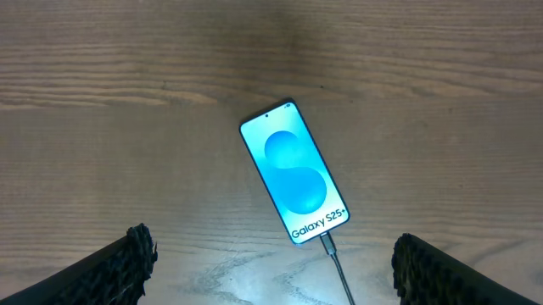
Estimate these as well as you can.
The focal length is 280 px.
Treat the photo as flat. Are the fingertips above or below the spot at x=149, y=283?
The fingertips appear above the spot at x=149, y=283 in the photo.

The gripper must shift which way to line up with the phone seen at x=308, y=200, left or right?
From what I can see, right.

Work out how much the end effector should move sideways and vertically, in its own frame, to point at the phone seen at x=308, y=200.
The gripper should go 4.0cm right and 11.9cm down.

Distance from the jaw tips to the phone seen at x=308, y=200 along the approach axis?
Roughly 19.3cm.

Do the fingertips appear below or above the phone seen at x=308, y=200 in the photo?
The fingertips appear below the phone seen at x=308, y=200 in the photo.

